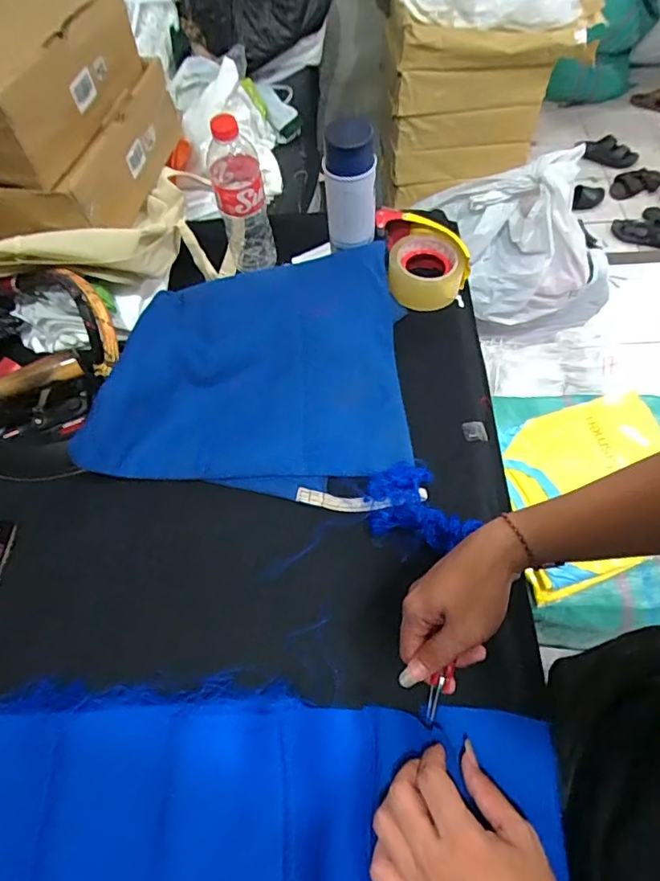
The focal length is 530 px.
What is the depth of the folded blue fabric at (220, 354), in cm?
67.2
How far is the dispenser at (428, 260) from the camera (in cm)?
75.7
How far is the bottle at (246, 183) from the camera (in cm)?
71.0
